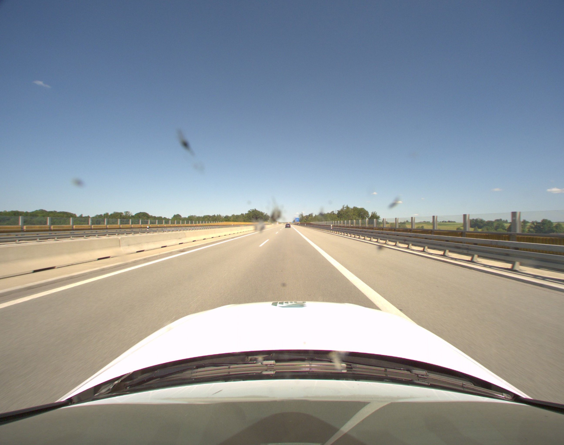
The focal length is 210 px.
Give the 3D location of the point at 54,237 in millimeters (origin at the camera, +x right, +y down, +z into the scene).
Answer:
(-20530, 1456, 18741)

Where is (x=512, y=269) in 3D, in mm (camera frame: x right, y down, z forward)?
(6541, 1383, 6094)

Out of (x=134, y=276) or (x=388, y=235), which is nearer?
(x=134, y=276)

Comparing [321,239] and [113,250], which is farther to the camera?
[321,239]

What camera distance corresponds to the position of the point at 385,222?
17246 millimetres

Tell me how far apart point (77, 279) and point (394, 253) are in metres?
11.8

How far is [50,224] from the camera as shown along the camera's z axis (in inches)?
778

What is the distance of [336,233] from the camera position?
27.0m

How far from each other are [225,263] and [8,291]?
203 inches

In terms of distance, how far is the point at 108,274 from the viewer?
6.61 metres

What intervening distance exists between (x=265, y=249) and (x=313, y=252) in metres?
3.19

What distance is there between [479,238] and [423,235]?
118 inches

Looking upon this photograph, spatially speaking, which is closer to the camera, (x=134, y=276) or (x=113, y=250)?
(x=134, y=276)

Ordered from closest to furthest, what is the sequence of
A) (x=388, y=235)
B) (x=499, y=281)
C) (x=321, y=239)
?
(x=499, y=281)
(x=388, y=235)
(x=321, y=239)

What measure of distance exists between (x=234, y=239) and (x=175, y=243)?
759cm

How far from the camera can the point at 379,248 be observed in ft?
39.2

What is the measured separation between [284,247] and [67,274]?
31.5 ft

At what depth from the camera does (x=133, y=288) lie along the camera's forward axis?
510 centimetres

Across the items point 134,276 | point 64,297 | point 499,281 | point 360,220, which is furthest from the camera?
point 360,220

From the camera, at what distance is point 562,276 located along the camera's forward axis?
17.3ft

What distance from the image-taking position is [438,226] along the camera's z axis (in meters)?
11.3

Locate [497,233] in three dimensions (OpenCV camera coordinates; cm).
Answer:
(793, 45, 790)

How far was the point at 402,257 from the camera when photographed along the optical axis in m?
8.92
